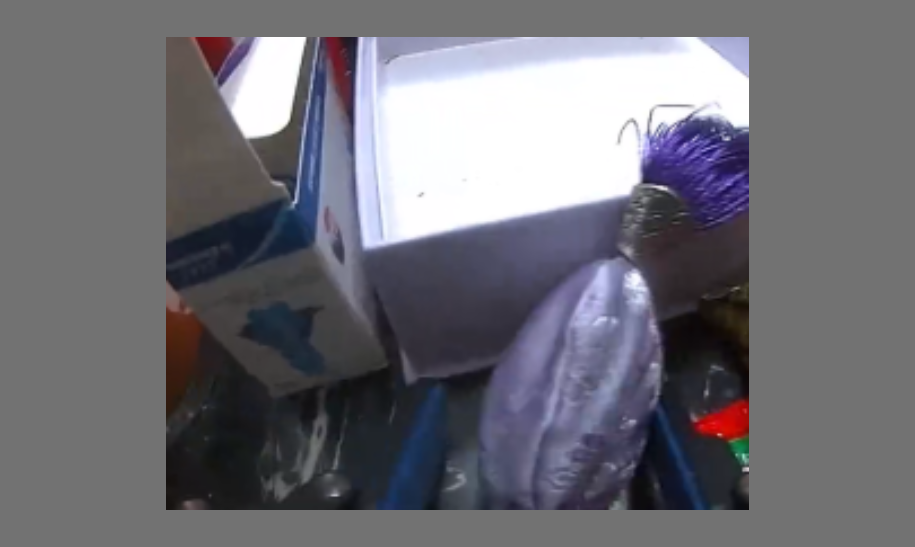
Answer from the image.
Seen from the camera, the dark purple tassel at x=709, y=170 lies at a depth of 0.104 m.
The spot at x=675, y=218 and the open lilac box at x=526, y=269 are 0.038 m apart.
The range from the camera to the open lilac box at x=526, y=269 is 0.117 m.
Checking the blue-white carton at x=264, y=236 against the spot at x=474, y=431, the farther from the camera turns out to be the spot at x=474, y=431.
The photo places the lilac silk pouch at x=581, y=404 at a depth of 0.090 m.
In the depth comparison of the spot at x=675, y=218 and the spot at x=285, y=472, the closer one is the spot at x=675, y=218.
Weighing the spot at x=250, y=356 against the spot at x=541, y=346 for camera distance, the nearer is the spot at x=541, y=346.
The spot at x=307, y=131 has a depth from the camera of 0.116 m.
